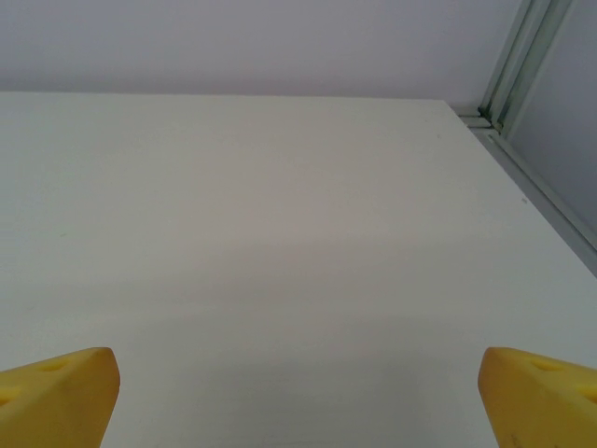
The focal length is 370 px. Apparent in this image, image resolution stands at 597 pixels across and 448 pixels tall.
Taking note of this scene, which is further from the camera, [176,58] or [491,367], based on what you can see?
[176,58]

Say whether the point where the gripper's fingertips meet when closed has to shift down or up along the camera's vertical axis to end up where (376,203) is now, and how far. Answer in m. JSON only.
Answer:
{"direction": "up", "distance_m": 0.051}

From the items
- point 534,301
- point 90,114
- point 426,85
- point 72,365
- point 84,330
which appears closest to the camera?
point 72,365

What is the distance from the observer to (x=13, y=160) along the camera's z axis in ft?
1.006

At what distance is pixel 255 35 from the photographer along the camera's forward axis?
40.4 centimetres

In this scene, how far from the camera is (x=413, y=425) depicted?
0.551 ft

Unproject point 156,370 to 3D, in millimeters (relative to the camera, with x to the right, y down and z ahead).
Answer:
(-72, 73, 181)

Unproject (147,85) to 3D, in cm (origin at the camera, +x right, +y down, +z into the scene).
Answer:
(-18.3, -16.5, 43.4)

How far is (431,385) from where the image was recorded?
0.596 ft

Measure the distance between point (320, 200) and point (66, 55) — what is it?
1.140ft

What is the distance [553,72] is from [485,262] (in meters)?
0.279

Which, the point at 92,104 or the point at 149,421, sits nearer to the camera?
the point at 149,421

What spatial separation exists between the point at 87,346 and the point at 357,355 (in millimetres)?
142

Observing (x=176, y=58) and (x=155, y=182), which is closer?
(x=155, y=182)

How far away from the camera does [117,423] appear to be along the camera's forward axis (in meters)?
0.162

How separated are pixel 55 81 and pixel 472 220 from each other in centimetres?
47.3

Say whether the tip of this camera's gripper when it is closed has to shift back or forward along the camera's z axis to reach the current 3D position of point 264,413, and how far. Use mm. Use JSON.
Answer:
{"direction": "forward", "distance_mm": 75}

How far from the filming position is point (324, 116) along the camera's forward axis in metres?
0.391

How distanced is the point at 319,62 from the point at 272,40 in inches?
2.34

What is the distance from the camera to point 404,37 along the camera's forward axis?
41.5 cm

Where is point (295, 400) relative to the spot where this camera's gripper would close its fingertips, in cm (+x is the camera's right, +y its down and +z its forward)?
(-0.3, 4.9, 8.0)

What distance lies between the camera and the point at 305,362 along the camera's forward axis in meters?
0.188

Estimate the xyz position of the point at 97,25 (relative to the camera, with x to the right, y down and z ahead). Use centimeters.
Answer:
(-21.7, -21.2, 38.6)

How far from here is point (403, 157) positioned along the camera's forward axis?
33.9 centimetres

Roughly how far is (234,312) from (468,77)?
1.378ft

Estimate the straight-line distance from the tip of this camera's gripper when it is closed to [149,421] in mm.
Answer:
112

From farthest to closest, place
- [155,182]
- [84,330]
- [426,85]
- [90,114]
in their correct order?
1. [426,85]
2. [90,114]
3. [155,182]
4. [84,330]
